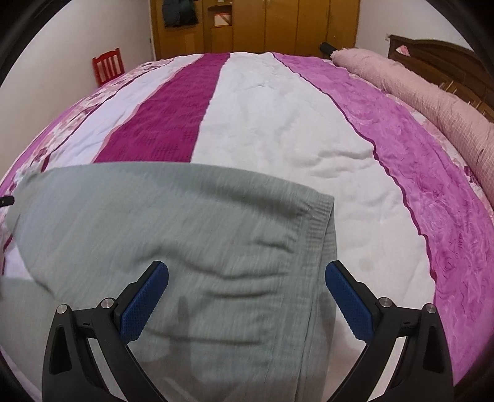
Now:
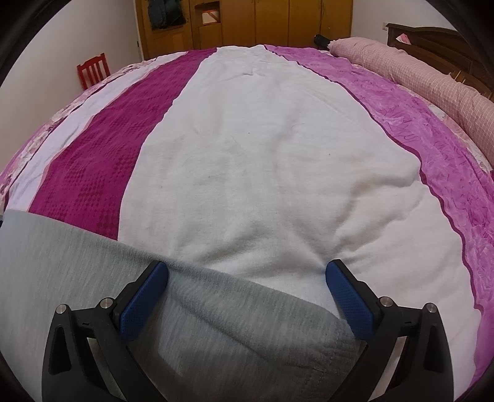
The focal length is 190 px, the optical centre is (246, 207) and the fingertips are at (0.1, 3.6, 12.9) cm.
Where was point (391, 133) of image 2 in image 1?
[359, 130]
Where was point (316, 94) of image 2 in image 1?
[310, 104]
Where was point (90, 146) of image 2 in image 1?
[148, 125]
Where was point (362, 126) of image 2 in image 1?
[337, 126]
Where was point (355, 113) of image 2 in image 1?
[335, 117]
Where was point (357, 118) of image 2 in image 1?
[335, 121]
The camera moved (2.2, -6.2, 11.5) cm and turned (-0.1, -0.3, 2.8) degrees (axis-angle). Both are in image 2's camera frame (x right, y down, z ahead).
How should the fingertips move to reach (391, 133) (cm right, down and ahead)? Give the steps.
Match in image 1: (359, 130)
Lens distortion: too large to triangulate
Estimated depth ≈ 17.8 cm
Right of the camera ≈ 18.8 cm
Down from the camera ≈ -9.6 cm
Offset = (right, down, depth) - fingertips = (18.8, -9.6, 17.8) - (0.1, 3.6, 12.9) = (18.7, -13.2, 4.9) cm
Is that point where the fingertips would close? no
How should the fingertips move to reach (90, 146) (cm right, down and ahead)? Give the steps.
Match in image 1: (148, 125)
Lens distortion: too large to triangulate
Estimated depth ≈ 17.5 cm
Right of the camera ≈ -20.5 cm
Down from the camera ≈ -7.9 cm
Offset = (right, down, depth) - fingertips = (-20.5, -7.9, 17.5) - (0.1, 3.6, 12.9) = (-20.6, -11.5, 4.6) cm
Is that point where the fingertips would close? no
